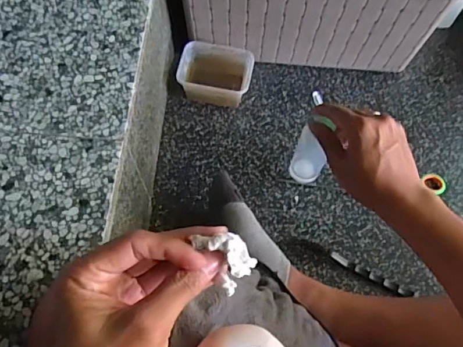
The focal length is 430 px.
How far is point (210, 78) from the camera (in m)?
0.643
